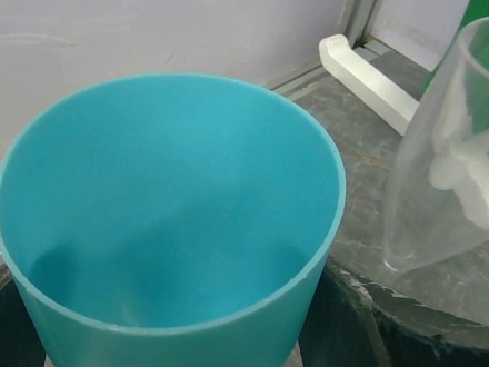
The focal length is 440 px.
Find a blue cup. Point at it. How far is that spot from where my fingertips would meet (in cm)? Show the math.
Where the fingertips would meet: pixel (173, 249), depth ≈ 14.9 cm
Blue cup: pixel (169, 205), depth ≈ 14.9 cm
Ahead = object depth - fingertip depth = 14.9 - 14.9 = 0.0 cm
Right of the fingertips ≈ -0.1 cm
Down from the fingertips ≈ -1.5 cm
Straight-line distance = sqrt(ahead^2 + right^2 + down^2) = sqrt(0.0^2 + (-0.1)^2 + (-1.5)^2) = 1.5 cm
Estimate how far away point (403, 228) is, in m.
0.194
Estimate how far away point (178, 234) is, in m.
0.155
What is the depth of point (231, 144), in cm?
13.3
